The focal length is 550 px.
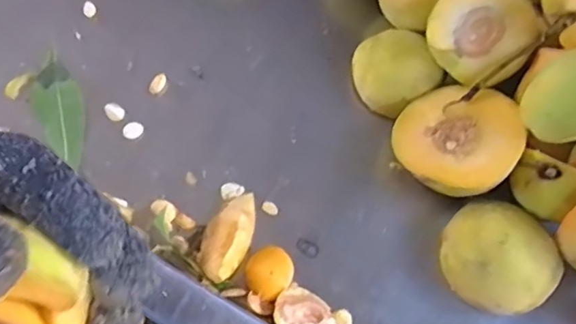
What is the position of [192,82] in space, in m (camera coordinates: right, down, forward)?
(-0.064, -0.053, 0.363)

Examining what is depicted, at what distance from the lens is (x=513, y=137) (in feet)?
1.014

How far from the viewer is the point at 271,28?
391 mm

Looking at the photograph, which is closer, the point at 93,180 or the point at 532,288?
the point at 532,288

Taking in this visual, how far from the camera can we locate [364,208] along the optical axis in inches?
13.33

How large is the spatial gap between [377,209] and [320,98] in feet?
0.268

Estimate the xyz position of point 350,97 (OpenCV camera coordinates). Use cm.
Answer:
(4.2, -4.3, 36.3)

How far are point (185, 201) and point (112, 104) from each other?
8.3 cm

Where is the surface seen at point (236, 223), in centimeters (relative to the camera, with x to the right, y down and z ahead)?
(-2.9, 3.5, 31.5)

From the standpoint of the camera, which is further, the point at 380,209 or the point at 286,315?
the point at 380,209

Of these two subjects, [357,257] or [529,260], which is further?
[357,257]

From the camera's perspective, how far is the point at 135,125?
351 mm

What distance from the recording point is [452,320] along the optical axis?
31.6 cm

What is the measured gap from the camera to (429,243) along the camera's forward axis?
33.2cm

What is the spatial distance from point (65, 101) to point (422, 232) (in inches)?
9.52

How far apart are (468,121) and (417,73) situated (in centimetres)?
4.5

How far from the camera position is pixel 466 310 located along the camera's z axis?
1.041 feet

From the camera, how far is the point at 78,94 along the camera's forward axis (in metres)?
0.355

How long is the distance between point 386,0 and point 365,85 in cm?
6.1

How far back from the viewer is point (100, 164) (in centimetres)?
34.2

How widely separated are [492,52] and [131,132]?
22.9 centimetres
